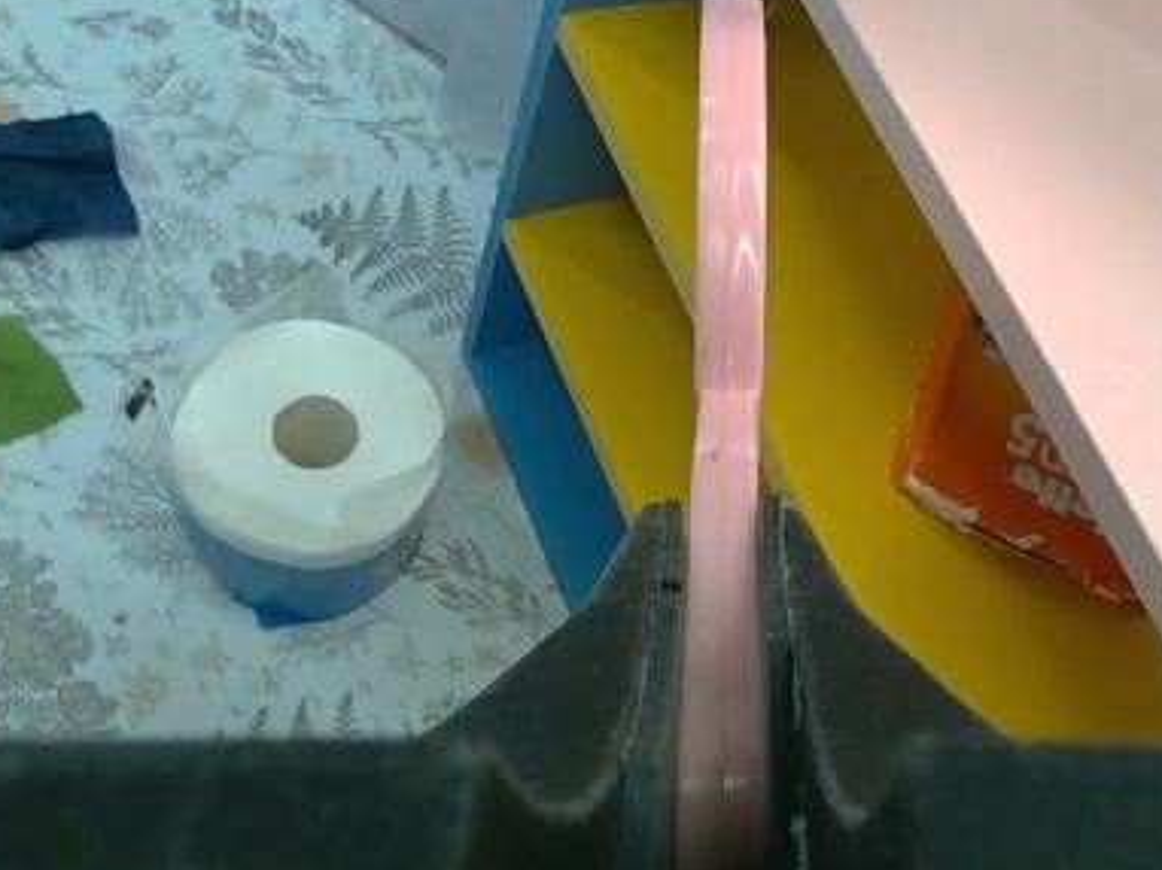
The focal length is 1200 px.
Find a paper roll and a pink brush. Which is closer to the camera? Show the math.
Paper roll: at (308, 427), depth ~ 51.2 cm
Pink brush: at (722, 716), depth ~ 10.1 cm
Depths: 10.1 < 51.2
Answer: pink brush
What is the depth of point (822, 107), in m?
0.448
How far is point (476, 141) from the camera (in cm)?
72.1
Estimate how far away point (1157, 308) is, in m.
0.270
